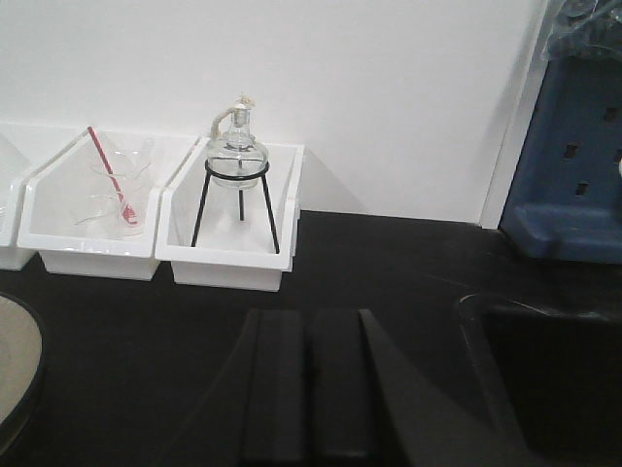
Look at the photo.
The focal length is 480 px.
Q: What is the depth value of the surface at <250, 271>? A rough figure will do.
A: around 57 centimetres
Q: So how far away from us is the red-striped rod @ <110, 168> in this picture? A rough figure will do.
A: around 68 centimetres
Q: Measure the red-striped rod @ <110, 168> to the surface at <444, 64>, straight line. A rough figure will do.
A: around 48 centimetres
